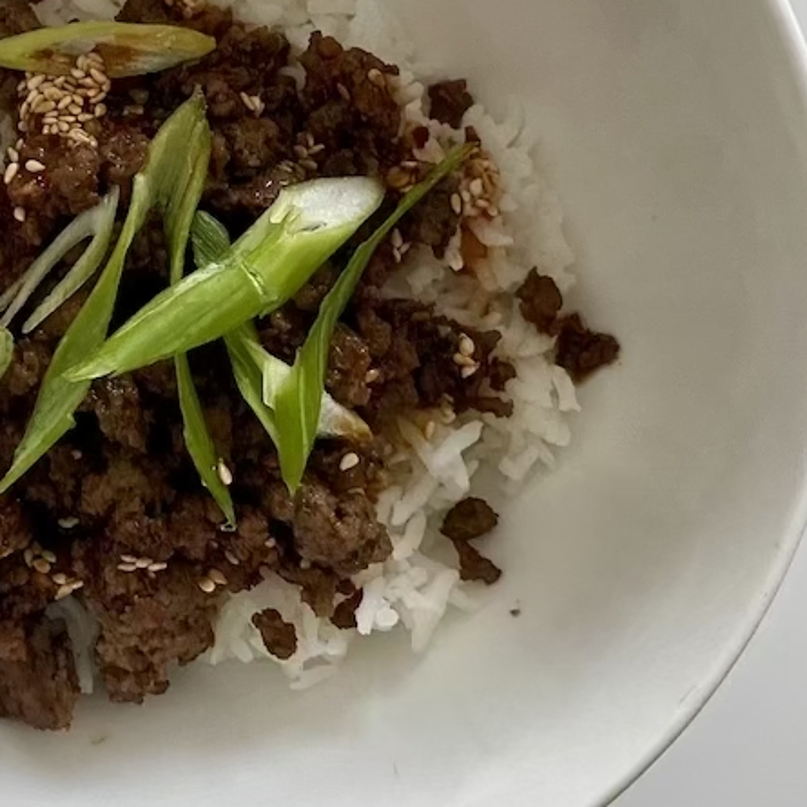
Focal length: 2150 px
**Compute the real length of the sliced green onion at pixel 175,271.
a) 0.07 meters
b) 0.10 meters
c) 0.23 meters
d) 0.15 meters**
a) 0.07 meters

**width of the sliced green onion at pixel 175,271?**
0.01 meters.

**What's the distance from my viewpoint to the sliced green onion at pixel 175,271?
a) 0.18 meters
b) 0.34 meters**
b) 0.34 meters

